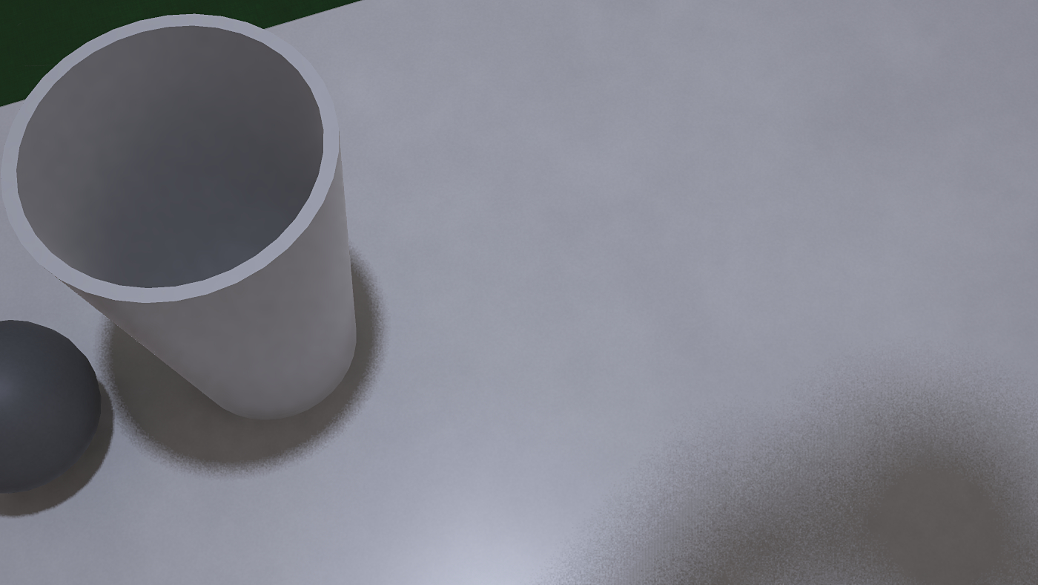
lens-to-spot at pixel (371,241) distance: 32 cm.
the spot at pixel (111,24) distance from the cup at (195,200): 130 cm.
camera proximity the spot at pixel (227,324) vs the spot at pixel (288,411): The spot at pixel (227,324).
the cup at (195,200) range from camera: 28 cm.
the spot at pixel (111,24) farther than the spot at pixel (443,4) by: 110 cm.
